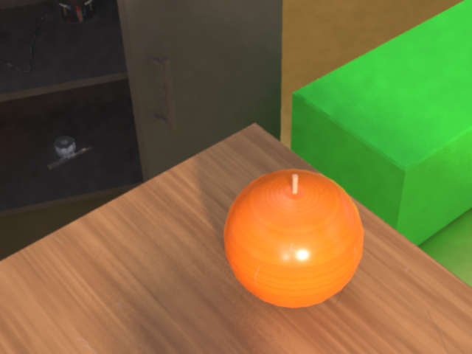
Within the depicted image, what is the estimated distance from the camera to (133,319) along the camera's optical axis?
1.330ft

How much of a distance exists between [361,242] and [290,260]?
0.041m

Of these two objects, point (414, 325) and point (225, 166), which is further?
point (225, 166)

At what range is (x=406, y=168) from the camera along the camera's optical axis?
1242mm

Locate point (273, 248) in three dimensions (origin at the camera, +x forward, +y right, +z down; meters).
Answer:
(0.368, 0.017, 0.032)

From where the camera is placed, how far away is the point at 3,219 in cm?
150.0

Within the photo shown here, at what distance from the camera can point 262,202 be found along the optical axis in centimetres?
37.7

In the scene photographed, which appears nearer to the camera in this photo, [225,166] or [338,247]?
[338,247]

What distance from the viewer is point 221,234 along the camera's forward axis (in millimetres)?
445

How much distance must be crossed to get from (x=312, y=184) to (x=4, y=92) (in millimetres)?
1045

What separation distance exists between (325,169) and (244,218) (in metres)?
1.049

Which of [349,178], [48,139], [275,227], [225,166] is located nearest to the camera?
[275,227]

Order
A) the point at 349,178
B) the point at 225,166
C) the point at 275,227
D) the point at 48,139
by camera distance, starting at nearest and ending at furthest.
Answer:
the point at 275,227, the point at 225,166, the point at 349,178, the point at 48,139

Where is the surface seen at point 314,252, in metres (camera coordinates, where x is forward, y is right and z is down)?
(0.367, 0.036, 0.034)

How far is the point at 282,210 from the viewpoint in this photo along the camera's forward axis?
372mm

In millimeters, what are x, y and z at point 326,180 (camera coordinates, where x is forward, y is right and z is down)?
(391, 44, 2)

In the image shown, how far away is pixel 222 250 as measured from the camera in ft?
1.435

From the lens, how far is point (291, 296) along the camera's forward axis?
0.378 meters

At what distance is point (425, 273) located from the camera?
0.422 metres

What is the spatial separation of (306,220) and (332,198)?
0.020 m

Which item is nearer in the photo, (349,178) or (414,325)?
(414,325)

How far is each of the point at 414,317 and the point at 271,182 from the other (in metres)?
0.100
